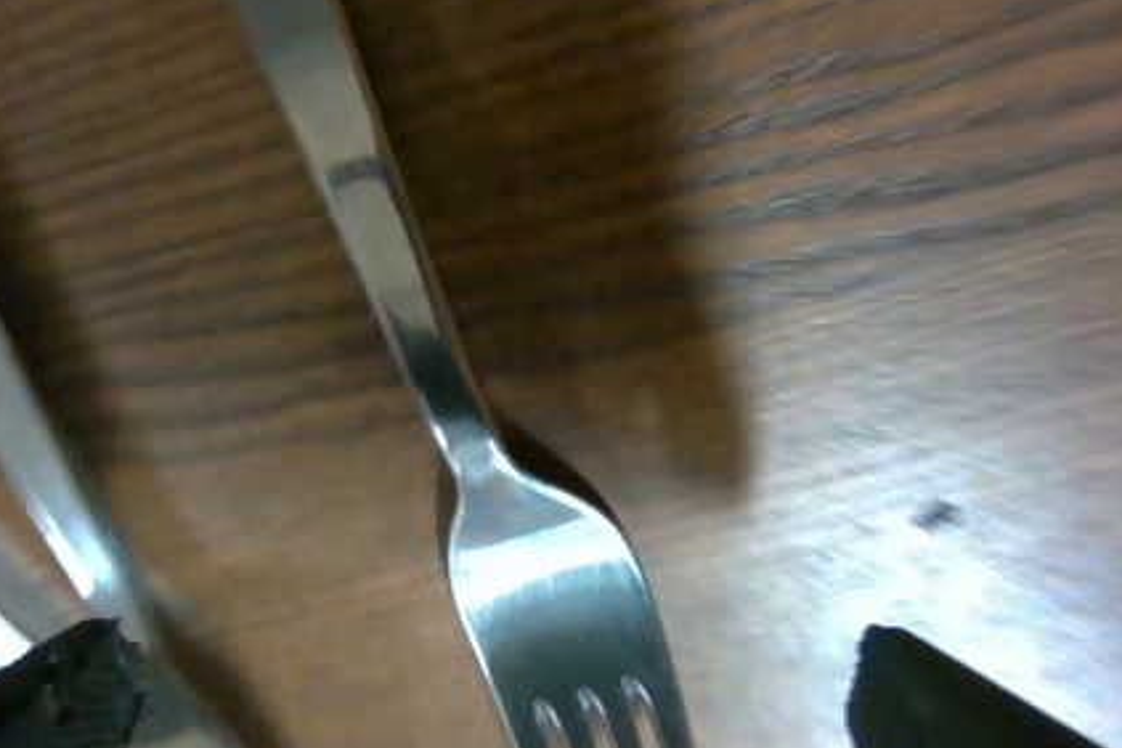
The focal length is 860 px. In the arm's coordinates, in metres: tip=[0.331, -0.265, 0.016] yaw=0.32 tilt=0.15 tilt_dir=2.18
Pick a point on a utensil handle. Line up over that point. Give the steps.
Utensil handle: pixel (285, 22)
Going straight down, the gripper lands at: (492, 569)
Error right in the picture ≈ -0.024 m
Error up in the picture ≈ 0.069 m
Picture right, in the arm's axes = (cos(yaw), sin(yaw)) = (cos(0.32), sin(0.32)) = (0.949, 0.315)
Picture up, in the arm's axes = (-sin(yaw), cos(yaw)) = (-0.315, 0.949)
Move = error right × picture right + error up × picture up = -0.024 × (0.949, 0.315) + 0.069 × (-0.315, 0.949) = (-0.045, 0.058) m
Goal = tip + move = (0.331, -0.265) + (-0.045, 0.058) = (0.286, -0.207) m
Distance to move = √((-0.045)² + 0.058²) = 0.073 m
Lined up before moving (within 0.02 m)? 0.073 ≥ 0.02, so no
